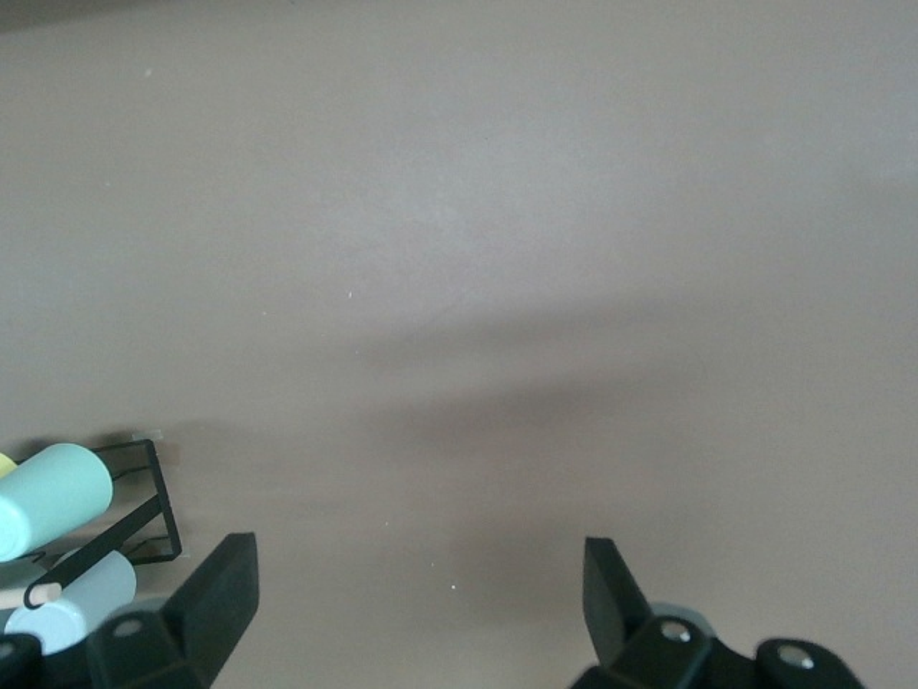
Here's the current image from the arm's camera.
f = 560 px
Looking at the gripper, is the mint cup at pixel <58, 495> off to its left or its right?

Left

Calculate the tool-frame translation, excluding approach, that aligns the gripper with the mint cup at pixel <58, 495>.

Left by 31.5 cm and down by 9.4 cm

